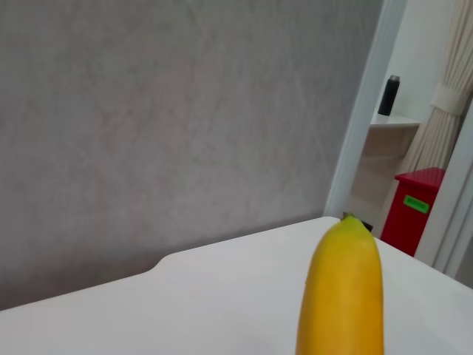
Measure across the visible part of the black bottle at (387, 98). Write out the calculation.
Real size ≈ 15.6 cm
Edge pixels: (383, 114), (395, 75)
Size in the image = √((395 - 383)² + (114 - 75)²) = 41 px
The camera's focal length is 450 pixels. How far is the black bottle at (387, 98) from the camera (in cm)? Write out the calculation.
Distance = focal length × real size / size in the image = 450 × 15.6 / 41 = 171.2 cm
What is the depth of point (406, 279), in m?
0.63
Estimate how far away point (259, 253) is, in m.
0.62
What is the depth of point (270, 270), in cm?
58.7
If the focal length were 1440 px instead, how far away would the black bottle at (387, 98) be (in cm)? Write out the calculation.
Distance = focal length × real size / size in the image = 1440 × 15.6 / 41 = 547.9 cm
